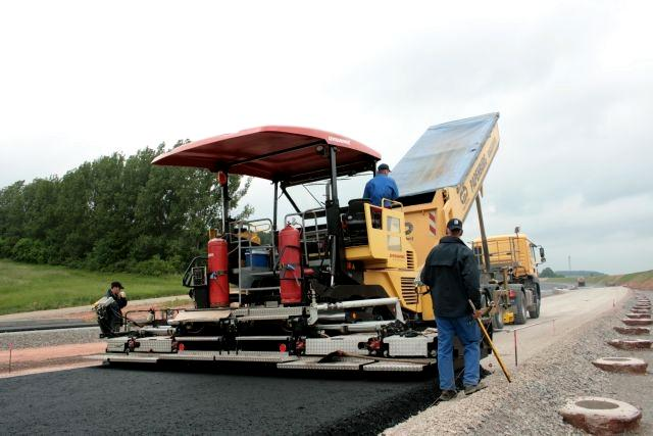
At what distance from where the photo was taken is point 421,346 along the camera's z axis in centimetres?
516

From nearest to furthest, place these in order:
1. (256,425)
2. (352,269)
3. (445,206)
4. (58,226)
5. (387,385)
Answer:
(256,425) → (387,385) → (352,269) → (445,206) → (58,226)

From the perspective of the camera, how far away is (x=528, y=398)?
504 cm

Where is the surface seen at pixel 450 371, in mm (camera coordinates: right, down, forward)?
(1084, 1338, 4875)

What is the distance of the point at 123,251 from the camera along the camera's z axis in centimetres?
4238

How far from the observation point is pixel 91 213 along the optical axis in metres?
47.0

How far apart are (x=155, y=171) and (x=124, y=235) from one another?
5.92 m

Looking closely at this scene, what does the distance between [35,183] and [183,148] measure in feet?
229

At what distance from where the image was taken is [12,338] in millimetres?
12359

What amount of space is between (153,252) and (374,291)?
36.3 m

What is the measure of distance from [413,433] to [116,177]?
45.2 m

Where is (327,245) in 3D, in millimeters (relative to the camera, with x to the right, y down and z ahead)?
(6, 305, 6180)

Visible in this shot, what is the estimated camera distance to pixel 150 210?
40.6 metres

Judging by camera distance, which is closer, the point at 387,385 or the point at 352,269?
the point at 387,385

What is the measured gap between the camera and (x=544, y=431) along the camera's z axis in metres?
4.24

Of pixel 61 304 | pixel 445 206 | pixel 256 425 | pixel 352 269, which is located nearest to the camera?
pixel 256 425

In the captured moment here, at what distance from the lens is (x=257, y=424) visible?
152 inches

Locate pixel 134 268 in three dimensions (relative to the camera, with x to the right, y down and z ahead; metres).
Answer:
(-13.84, 3.60, 40.12)

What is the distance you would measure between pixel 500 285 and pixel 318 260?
24.9 feet

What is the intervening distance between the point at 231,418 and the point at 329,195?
320 cm

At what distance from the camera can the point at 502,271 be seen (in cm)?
1298

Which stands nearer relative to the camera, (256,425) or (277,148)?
(256,425)
